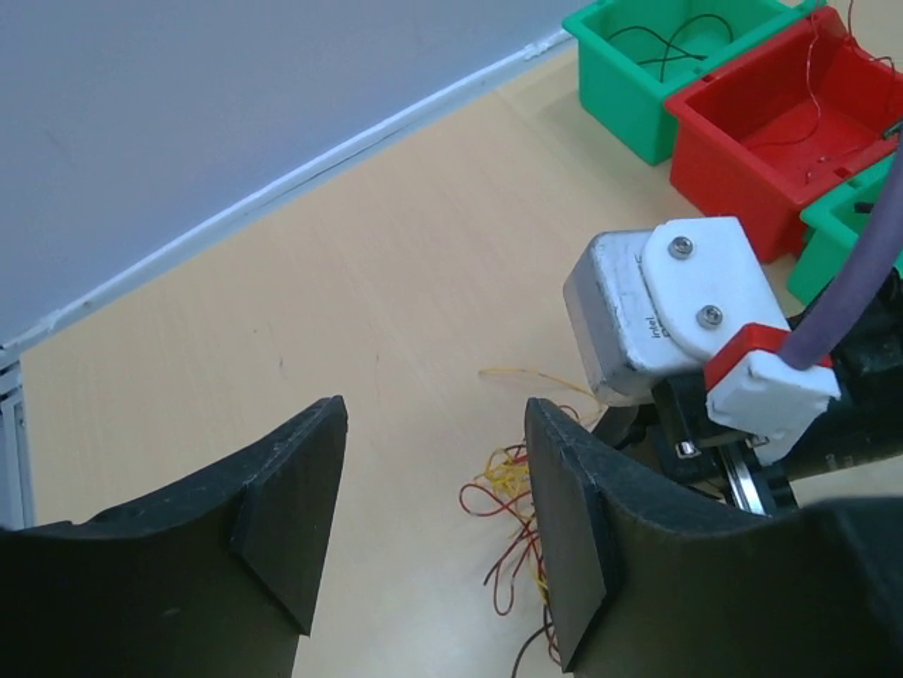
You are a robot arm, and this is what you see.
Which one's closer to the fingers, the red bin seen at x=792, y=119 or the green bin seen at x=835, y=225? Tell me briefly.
Should be the green bin.
